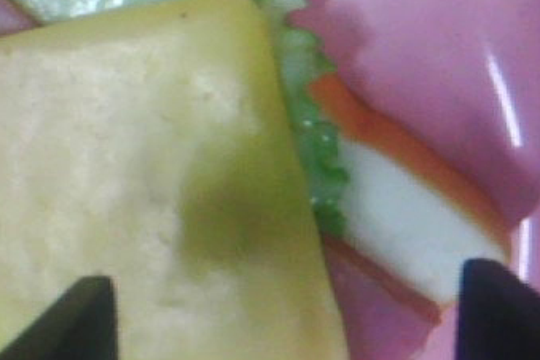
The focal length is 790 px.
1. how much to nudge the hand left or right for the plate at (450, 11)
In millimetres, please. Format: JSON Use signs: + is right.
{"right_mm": 34}
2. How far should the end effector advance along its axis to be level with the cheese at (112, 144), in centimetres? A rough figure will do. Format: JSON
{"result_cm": 3}
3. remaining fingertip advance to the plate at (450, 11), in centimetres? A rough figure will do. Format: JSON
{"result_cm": 5}
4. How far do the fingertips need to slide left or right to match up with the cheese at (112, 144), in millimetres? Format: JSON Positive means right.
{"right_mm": -28}
